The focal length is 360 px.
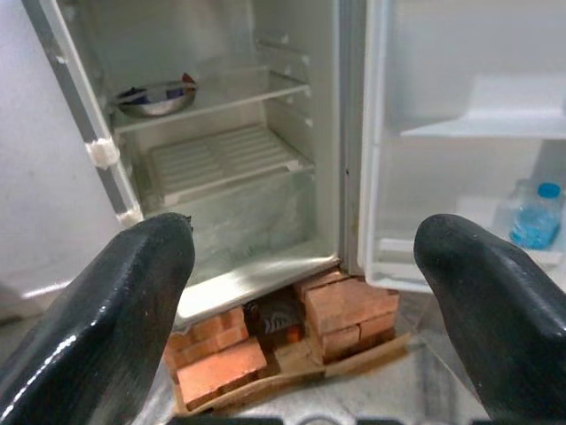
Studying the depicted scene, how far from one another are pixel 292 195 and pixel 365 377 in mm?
484

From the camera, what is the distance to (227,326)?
857 mm

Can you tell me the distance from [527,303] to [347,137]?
63.7 centimetres

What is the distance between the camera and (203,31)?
32.51 inches

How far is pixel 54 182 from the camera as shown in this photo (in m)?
0.93

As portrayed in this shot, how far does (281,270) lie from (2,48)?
0.77m

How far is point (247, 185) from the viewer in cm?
77.5

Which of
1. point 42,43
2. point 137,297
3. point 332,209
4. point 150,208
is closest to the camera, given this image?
point 137,297

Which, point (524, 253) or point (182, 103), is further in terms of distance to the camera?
point (182, 103)

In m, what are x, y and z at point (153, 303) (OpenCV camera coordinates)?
(-0.026, 0.019, 0.073)

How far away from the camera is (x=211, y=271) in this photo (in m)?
0.85

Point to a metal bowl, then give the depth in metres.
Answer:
(156, 96), 0.643 metres

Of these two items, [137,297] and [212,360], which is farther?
[212,360]

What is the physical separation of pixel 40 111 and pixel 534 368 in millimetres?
1026

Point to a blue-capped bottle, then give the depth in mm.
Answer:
(532,219), 627 mm

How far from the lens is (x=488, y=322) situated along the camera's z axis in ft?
0.23

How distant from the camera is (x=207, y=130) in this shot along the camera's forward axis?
3.067 feet

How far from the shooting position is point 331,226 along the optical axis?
84.8cm

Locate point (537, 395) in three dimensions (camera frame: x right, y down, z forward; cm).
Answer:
(4.3, 3.1, 6.0)
